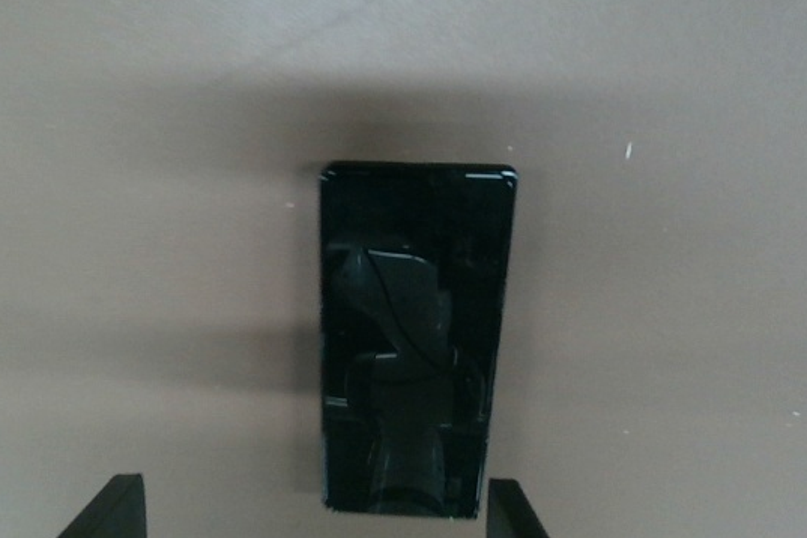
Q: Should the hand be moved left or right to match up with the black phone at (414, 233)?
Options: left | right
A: right
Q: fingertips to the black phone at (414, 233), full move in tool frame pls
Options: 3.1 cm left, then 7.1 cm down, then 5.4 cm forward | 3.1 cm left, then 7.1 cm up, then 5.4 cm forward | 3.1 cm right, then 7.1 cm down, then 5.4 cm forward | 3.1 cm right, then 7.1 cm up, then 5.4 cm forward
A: 3.1 cm right, then 7.1 cm up, then 5.4 cm forward
